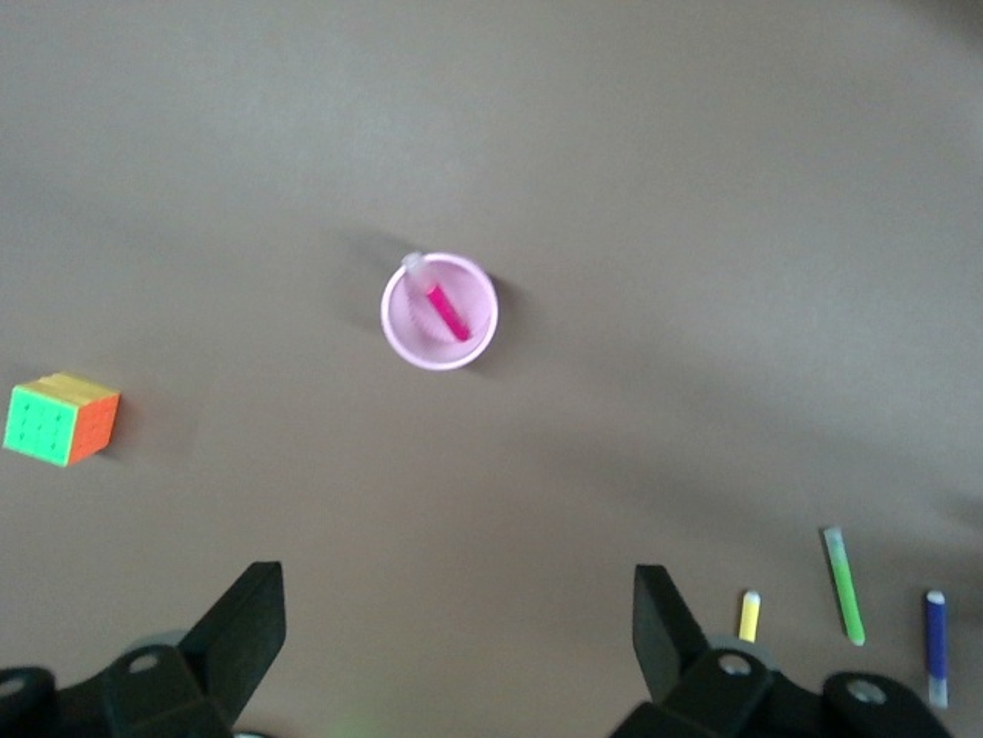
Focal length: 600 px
What's the sideways correction so the jaws line up with the pink marker in cm? Use signs: + is right.
-4.8

The pink cup — how far ahead of the fingertips along the approach axis in cm?
37.3

how far do I still have to push forward to be even with the pink marker
In cm, please.
29.0

Sideways distance, fingertips to the pink cup in cm? Positive means right.
-6.2

